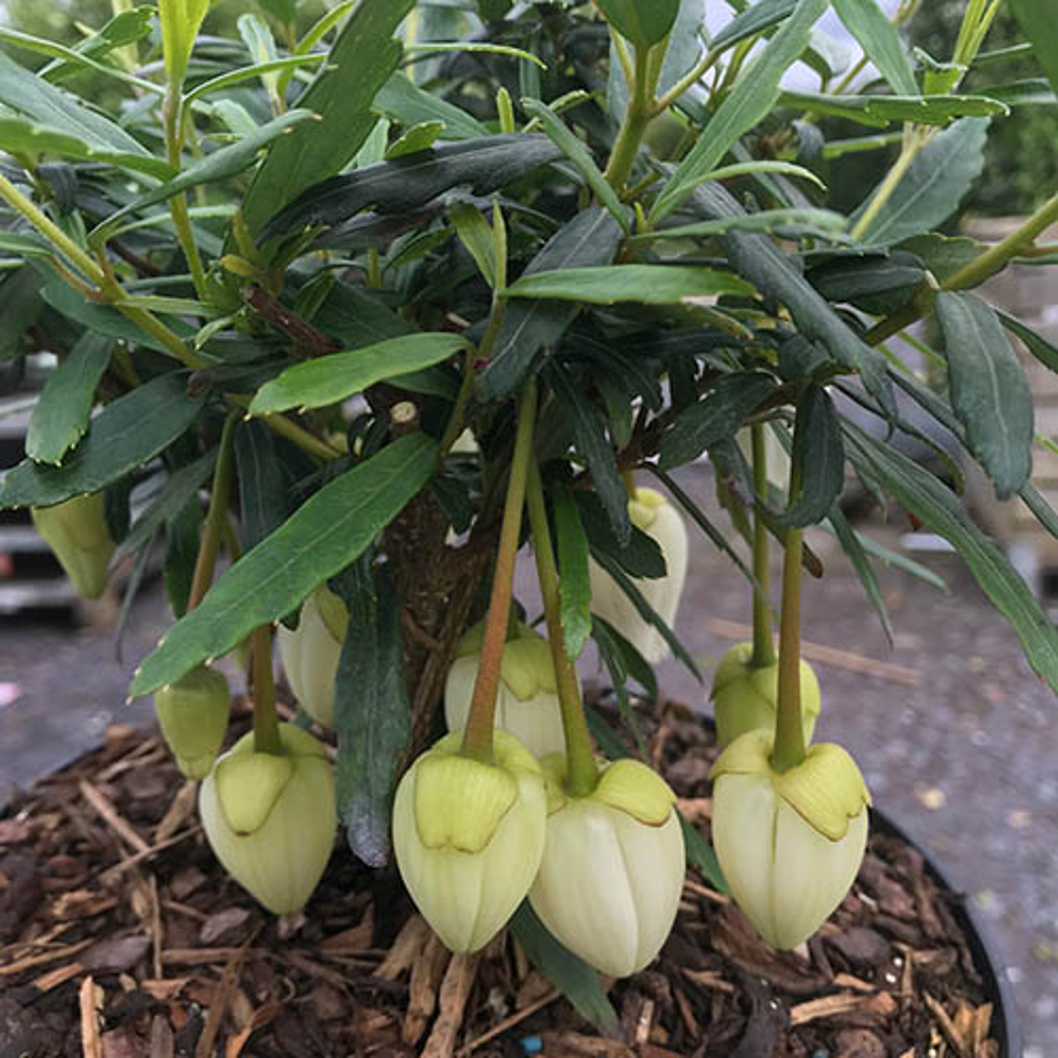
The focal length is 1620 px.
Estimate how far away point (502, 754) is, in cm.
20.1
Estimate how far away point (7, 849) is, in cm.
31.2
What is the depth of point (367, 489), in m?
0.194
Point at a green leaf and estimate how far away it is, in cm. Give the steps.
Location: (295, 559)
Edges: (132, 692), (434, 443)
Size in the image = sqrt((434 - 132)**2 + (692 - 443)**2) = 391 px
Physical size ~ 4.5 cm
Distance from the camera = focal length * physical size / size in the image = 1620 * 4.5 / 391 = 18.6 cm
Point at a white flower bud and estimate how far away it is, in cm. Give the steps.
Location: (470, 836)
Edges: (458, 951), (498, 731)
Size in the image = sqrt((498 - 458)**2 + (951 - 731)**2) = 224 px
Physical size ~ 2.7 cm
Distance from the camera = focal length * physical size / size in the image = 1620 * 2.7 / 224 = 19.5 cm
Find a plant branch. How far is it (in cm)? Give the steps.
Location: (502, 587)
Edges: (477, 756), (532, 384)
Size in the image = sqrt((532 - 477)**2 + (756 - 384)**2) = 376 px
Physical size ~ 4.6 cm
Distance from the camera = focal length * physical size / size in the image = 1620 * 4.6 / 376 = 19.8 cm
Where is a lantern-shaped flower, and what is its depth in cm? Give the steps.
Location: (788, 834)
Edges: (771, 733), (796, 944)
Size in the image = sqrt((796 - 771)**2 + (944 - 733)**2) = 212 px
Physical size ~ 2.9 cm
Distance from the camera = focal length * physical size / size in the image = 1620 * 2.9 / 212 = 22.2 cm
